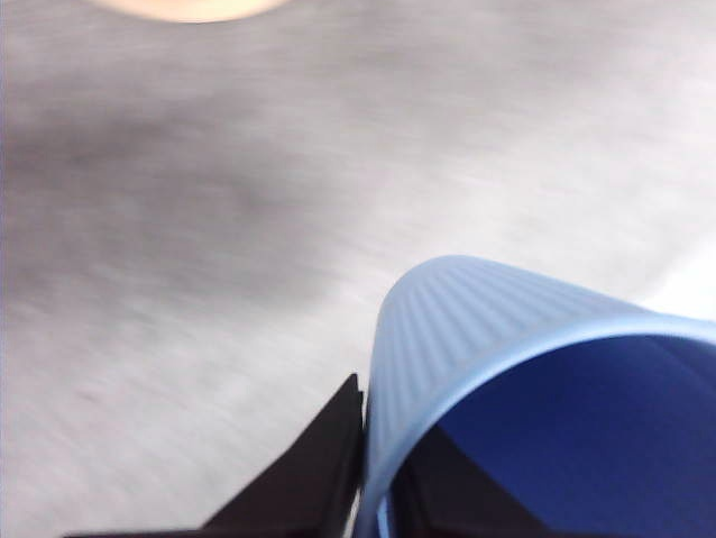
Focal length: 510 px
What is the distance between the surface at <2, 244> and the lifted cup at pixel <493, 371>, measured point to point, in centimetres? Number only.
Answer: 16.6
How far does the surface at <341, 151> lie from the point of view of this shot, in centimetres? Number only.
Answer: 23.7
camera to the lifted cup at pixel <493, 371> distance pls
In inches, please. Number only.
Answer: 3.4
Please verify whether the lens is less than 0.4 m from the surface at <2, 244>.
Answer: Yes
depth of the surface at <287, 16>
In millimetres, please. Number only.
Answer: 215
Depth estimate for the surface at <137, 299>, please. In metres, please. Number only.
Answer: 0.196
